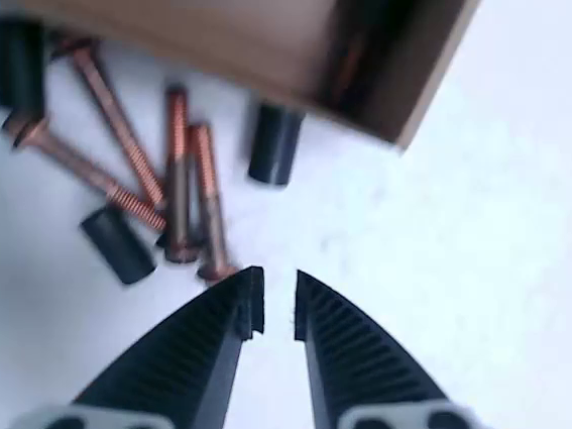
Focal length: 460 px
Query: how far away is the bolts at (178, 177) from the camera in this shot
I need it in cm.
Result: approximately 18.7 cm
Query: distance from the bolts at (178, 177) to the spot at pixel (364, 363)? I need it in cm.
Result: approximately 12.1 cm
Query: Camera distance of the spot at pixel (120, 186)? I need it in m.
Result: approximately 0.193 m
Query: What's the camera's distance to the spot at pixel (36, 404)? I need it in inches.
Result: approximately 9.8 in
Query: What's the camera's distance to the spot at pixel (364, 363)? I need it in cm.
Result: approximately 9.4 cm
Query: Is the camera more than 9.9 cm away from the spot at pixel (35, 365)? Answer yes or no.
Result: yes
